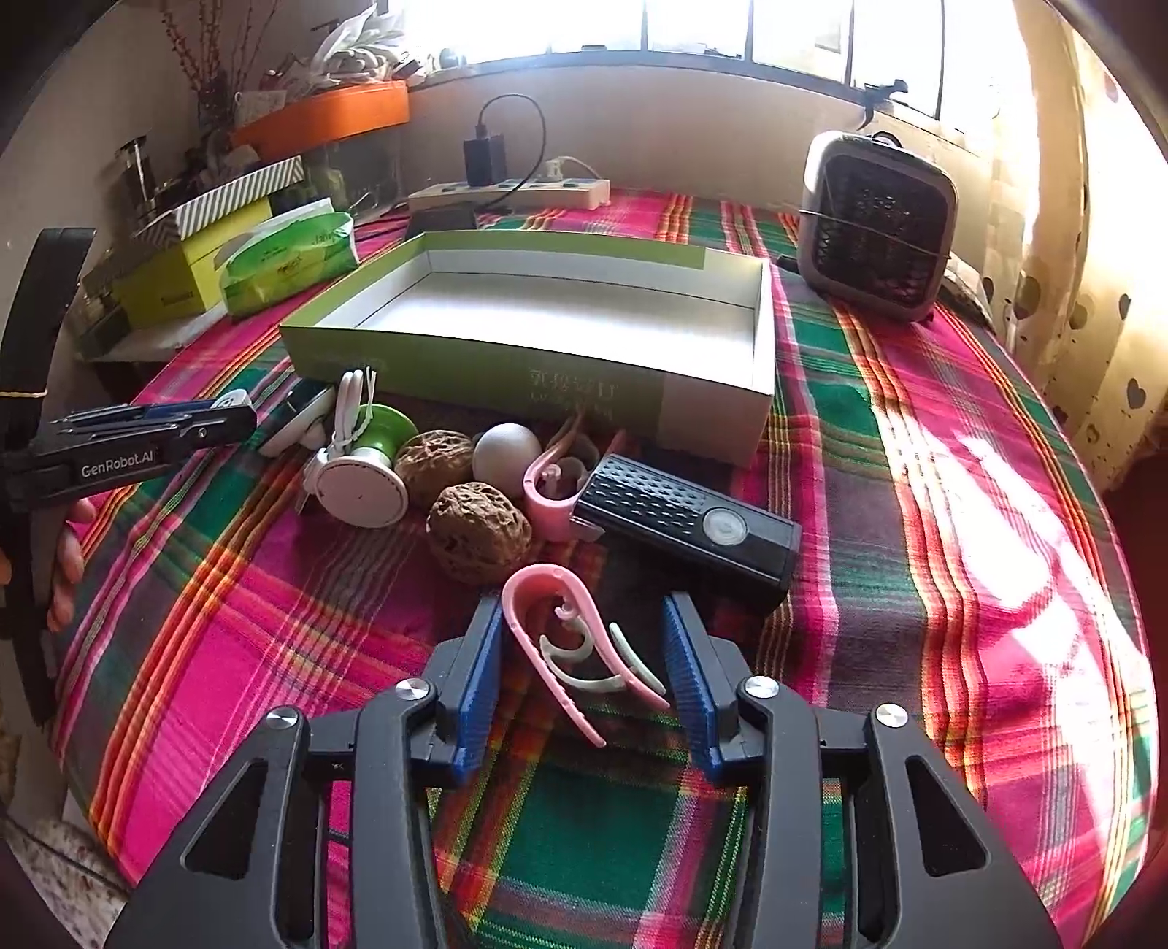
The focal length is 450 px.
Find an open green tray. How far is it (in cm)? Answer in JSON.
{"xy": [554, 364], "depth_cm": 15.8}
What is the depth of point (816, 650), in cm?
11.3
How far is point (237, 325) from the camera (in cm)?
29.4
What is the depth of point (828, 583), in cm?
13.1
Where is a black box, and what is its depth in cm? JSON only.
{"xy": [686, 523], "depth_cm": 12.3}
